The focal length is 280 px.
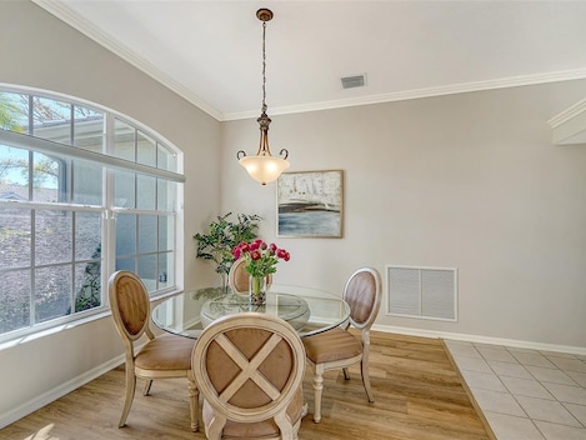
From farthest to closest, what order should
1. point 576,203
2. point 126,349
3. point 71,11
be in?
point 576,203, point 71,11, point 126,349

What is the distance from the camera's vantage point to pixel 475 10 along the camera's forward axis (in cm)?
210

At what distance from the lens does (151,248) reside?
10.6 ft

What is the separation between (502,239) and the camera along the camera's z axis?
313cm

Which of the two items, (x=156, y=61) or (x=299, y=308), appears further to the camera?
(x=156, y=61)

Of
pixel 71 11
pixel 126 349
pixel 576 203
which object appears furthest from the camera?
pixel 576 203

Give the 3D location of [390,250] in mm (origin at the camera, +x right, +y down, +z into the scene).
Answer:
(1233, 385, 3532)

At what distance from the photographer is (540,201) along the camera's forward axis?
3.01m

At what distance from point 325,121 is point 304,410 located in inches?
128

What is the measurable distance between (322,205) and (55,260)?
2782 millimetres

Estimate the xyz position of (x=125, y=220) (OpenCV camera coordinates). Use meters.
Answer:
(-1.68, 0.01, 2.89)

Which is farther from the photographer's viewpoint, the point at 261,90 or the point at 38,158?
the point at 261,90

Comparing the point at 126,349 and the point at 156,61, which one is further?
the point at 156,61

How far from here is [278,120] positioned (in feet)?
13.2

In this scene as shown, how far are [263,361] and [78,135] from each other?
8.11ft

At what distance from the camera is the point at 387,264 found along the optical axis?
3.54 m

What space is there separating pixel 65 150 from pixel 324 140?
2.75 metres

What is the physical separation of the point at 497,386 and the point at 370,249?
1.79 m

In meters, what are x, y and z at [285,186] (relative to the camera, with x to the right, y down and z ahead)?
(-0.09, -0.46, 3.94)

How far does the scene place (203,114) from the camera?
153 inches

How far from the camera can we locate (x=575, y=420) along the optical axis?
191 centimetres

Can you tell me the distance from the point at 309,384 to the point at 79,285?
2145 millimetres

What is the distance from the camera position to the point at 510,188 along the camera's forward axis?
311 cm
